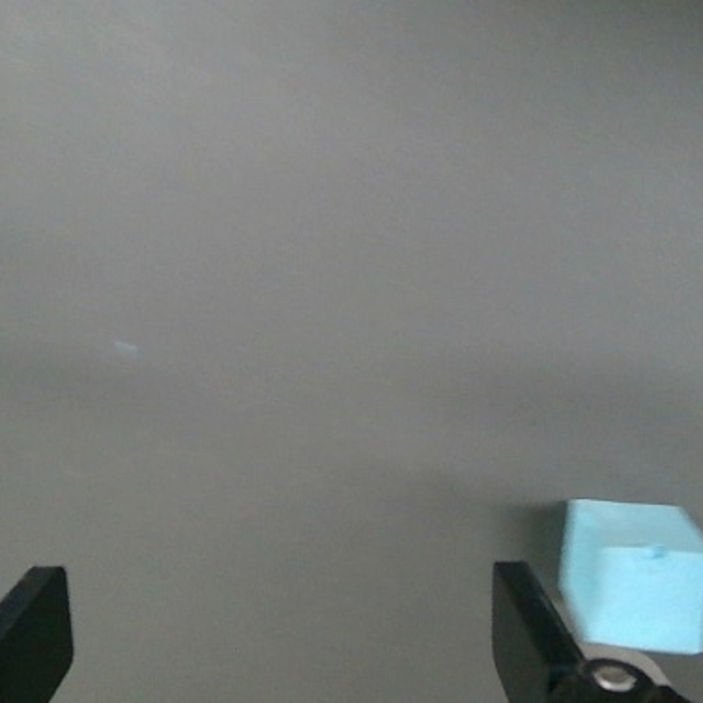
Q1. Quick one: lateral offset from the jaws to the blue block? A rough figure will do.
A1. 17 cm to the right.

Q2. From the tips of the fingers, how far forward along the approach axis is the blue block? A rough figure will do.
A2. 20 cm.

